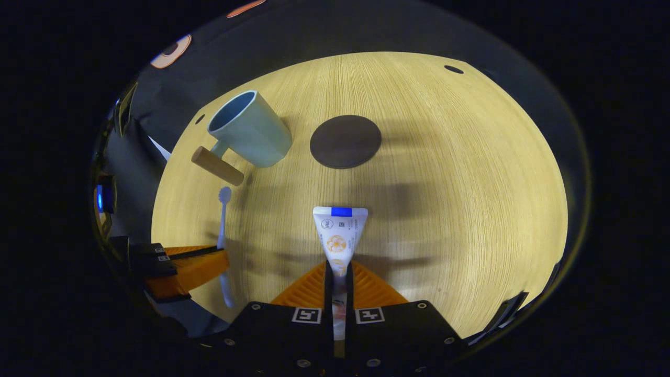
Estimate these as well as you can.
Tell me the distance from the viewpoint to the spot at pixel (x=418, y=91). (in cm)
19.7 centimeters.
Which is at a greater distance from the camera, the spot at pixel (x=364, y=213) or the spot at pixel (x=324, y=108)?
The spot at pixel (x=324, y=108).
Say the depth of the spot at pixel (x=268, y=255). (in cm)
16.7 centimeters.
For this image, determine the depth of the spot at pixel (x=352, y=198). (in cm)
16.7 centimeters.
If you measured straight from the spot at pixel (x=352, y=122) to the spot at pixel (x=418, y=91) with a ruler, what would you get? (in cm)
13.8 centimeters.
